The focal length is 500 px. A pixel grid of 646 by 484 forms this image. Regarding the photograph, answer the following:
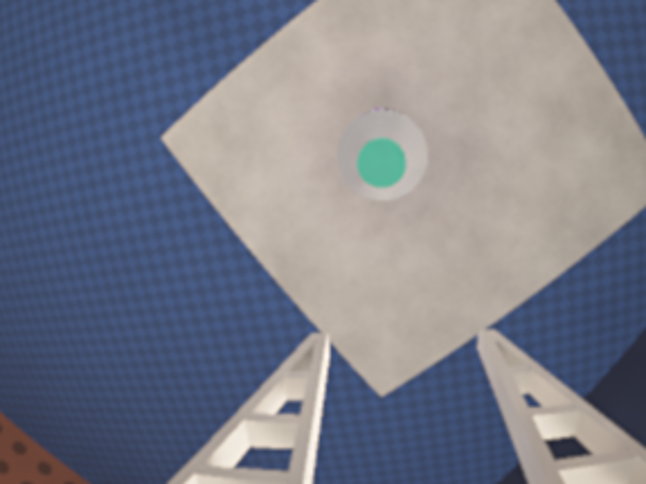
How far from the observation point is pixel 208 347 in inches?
20.21

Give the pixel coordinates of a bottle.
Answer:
(381, 154)

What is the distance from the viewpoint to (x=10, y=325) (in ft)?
1.806

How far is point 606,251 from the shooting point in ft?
1.413

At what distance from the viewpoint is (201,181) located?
46.1 cm

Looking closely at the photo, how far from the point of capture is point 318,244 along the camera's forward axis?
0.463 m

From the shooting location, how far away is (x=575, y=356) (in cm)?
46.6

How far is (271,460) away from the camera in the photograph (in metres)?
0.549

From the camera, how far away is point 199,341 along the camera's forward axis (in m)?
0.512
